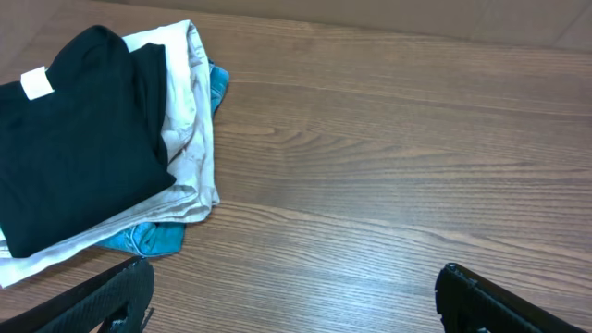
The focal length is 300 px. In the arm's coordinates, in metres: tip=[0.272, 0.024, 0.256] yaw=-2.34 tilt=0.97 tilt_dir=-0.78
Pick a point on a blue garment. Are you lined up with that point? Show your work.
Blue garment: pixel (153, 239)
Going straight down, the gripper lands at: (289, 317)
Offset right in the picture ≈ -0.154 m
Offset up in the picture ≈ 0.075 m
Picture right, in the arm's axes = (cos(yaw), sin(yaw)) = (cos(-2.34), sin(-2.34)) = (-0.696, -0.718)
Picture up, in the arm's axes = (-sin(yaw), cos(yaw)) = (0.718, -0.696)
Move = offset right * picture right + offset up * picture up = -0.154 * (-0.696, -0.718) + 0.075 * (0.718, -0.696) = (0.161, 0.058) m
New position = tip + move = (0.272, 0.024) + (0.161, 0.058) = (0.433, 0.082) m
Length of the move = sqrt(0.161^2 + 0.058^2) = 0.171 m
Lined up (within 0.02 m)? 0.171 >= 0.02, so no
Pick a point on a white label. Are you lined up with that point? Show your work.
White label: pixel (35, 84)
Going straight down, the gripper lands at: (289, 317)
Offset right in the picture ≈ -0.291 m
Offset up in the picture ≈ 0.225 m
Picture right, in the arm's axes = (cos(yaw), sin(yaw)) = (cos(-2.34), sin(-2.34)) = (-0.696, -0.718)
Picture up, in the arm's axes = (-sin(yaw), cos(yaw)) = (0.718, -0.696)
Move = offset right * picture right + offset up * picture up = -0.291 * (-0.696, -0.718) + 0.225 * (0.718, -0.696) = (0.364, 0.052) m
New position = tip + move = (0.272, 0.024) + (0.364, 0.052) = (0.636, 0.076) m
Length of the move = sqrt(0.364^2 + 0.052^2) = 0.368 m
Lined up (within 0.02 m)? 0.368 >= 0.02, so no
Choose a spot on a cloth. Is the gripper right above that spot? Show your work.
Cloth: pixel (80, 166)
Going straight down, the gripper lands at: (289, 317)
Offset right in the picture ≈ -0.195 m
Offset up in the picture ≈ 0.116 m
Picture right, in the arm's axes = (cos(yaw), sin(yaw)) = (cos(-2.34), sin(-2.34)) = (-0.696, -0.718)
Picture up, in the arm's axes = (-sin(yaw), cos(yaw)) = (0.718, -0.696)
Move = offset right * picture right + offset up * picture up = -0.195 * (-0.696, -0.718) + 0.116 * (0.718, -0.696) = (0.219, 0.059) m
New position = tip + move = (0.272, 0.024) + (0.219, 0.059) = (0.491, 0.083) m
Length of the move = sqrt(0.219^2 + 0.059^2) = 0.227 m
Lined up (within 0.02 m)? 0.227 >= 0.02, so no
